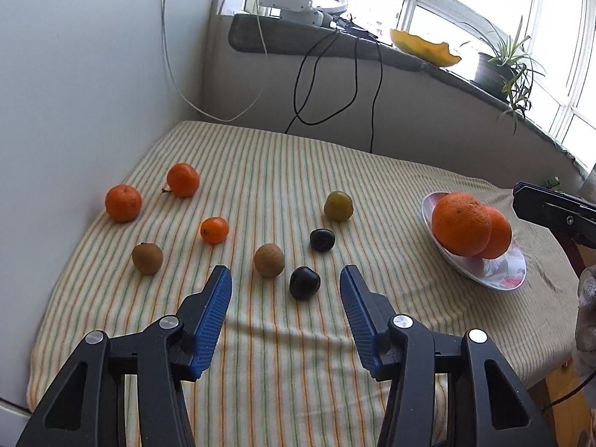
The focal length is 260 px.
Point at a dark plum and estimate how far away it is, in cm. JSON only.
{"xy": [304, 282], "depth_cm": 20.1}
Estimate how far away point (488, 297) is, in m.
0.23
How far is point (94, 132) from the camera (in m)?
0.20
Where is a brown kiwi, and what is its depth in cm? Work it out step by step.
Position in the image: (269, 259)
Edges: (257, 249), (281, 273)
Size in pixels = sqrt((281 - 257)^2 + (273 - 249)^2) = 34 px
Physical size ≈ 2.7 cm
Distance = focal length * physical size / size in pixels = 260 * 2.7 / 34 = 20.6 cm
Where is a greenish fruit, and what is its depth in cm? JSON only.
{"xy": [339, 206], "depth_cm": 28.1}
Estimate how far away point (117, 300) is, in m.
0.16
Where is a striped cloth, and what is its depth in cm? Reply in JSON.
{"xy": [291, 369], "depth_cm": 15.4}
